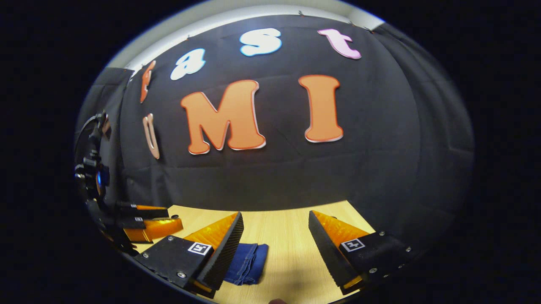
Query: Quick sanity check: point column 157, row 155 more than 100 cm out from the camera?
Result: No
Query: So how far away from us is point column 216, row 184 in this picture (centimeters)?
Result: 60.8 cm
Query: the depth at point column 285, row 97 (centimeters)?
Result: 47.8 cm
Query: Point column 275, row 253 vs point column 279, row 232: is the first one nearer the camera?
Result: Yes
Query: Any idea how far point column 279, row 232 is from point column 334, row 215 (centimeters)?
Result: 27.8 cm
